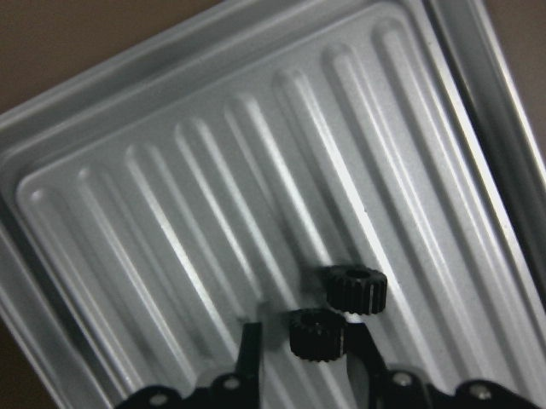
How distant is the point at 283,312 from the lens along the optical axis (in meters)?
0.161

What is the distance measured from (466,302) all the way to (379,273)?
0.045 meters

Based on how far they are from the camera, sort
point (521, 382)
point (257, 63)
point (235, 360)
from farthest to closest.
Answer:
point (521, 382)
point (257, 63)
point (235, 360)

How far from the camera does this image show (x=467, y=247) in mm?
161

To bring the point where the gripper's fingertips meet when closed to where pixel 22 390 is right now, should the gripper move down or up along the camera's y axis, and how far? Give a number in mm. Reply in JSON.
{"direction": "down", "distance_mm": 19}

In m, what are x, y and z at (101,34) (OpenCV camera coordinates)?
(-0.063, -0.062, 0.145)

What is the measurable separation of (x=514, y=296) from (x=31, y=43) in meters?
0.213

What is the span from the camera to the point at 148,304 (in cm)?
15.8

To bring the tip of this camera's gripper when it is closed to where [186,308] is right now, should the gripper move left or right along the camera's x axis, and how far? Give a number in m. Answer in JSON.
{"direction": "left", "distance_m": 0.047}

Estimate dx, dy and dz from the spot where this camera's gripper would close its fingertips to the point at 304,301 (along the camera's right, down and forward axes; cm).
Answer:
(0.0, -1.8, 0.1)

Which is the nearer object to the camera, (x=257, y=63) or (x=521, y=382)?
(x=257, y=63)

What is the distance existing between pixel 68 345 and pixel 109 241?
0.045 meters

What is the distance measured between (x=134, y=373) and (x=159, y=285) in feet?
0.128

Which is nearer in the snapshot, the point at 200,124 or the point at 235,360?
the point at 235,360

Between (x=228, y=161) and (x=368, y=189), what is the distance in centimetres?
5.6

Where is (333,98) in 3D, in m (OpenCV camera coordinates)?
(0.022, -0.040, 0.151)

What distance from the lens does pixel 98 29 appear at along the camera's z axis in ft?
0.474

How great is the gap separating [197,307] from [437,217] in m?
0.102

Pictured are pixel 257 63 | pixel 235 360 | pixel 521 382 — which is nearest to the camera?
pixel 235 360

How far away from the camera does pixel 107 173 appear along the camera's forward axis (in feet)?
0.495

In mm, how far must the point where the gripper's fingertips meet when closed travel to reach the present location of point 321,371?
15

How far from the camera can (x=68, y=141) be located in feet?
0.488

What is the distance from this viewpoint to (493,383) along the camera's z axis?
0.352 ft

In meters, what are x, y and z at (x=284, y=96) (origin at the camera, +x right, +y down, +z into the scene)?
(0.004, -0.041, 0.150)

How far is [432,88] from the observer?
0.152 m

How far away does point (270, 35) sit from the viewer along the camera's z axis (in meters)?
0.147
